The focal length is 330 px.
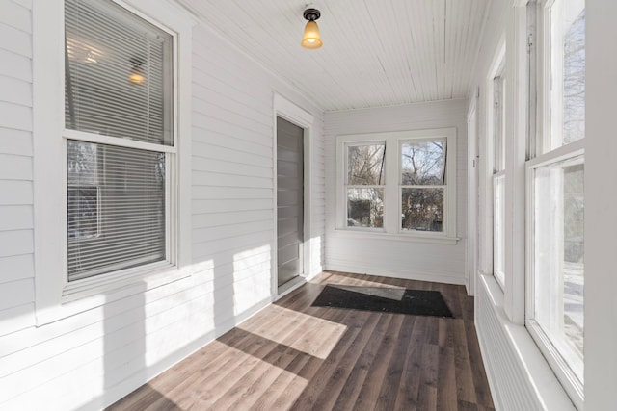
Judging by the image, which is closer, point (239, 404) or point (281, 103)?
point (239, 404)

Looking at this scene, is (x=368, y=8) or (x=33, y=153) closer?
(x=33, y=153)

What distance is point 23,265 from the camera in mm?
1589

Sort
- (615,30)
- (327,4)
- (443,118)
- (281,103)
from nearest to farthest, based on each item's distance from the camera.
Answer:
(615,30) < (327,4) < (281,103) < (443,118)

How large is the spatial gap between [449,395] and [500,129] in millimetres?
1892

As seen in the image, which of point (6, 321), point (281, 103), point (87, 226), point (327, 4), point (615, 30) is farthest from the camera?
point (281, 103)

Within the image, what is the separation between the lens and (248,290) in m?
3.42

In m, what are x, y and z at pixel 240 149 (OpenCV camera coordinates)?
(-0.67, -0.55, 3.25)

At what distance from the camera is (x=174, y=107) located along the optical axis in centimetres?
246

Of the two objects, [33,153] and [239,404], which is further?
[239,404]

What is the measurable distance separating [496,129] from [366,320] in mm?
2147

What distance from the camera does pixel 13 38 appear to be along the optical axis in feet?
5.07

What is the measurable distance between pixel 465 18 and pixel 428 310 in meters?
2.87

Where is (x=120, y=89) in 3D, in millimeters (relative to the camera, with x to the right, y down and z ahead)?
(-1205, -743, 2102)

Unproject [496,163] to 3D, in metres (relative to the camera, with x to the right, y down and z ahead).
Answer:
(1.47, -0.33, 2.55)

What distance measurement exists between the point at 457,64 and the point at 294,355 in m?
3.35

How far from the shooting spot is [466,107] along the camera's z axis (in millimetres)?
4648

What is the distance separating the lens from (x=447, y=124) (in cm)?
479

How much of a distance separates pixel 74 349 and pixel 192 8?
2460 mm

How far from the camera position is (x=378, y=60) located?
3.44 metres

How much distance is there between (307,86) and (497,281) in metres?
3.16

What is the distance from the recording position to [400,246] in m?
5.08

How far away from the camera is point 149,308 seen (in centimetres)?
228
